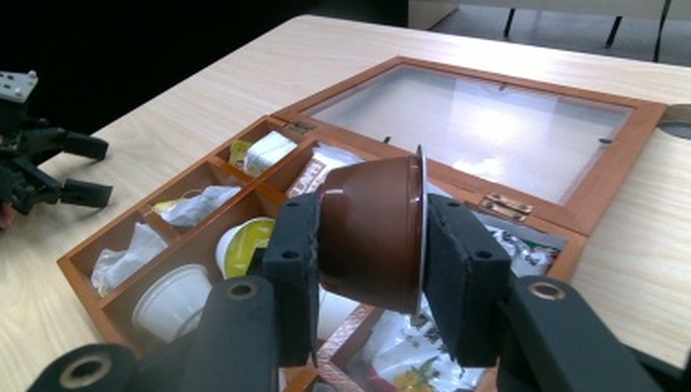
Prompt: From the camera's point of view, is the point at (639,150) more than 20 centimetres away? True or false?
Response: true

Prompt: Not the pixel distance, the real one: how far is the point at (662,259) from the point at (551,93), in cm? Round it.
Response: around 18 centimetres

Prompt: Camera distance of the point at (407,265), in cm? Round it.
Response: around 9 centimetres

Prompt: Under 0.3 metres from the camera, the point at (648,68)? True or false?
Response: false

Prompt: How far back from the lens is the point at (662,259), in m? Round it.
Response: around 0.24 metres

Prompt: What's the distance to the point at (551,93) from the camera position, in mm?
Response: around 364 millimetres

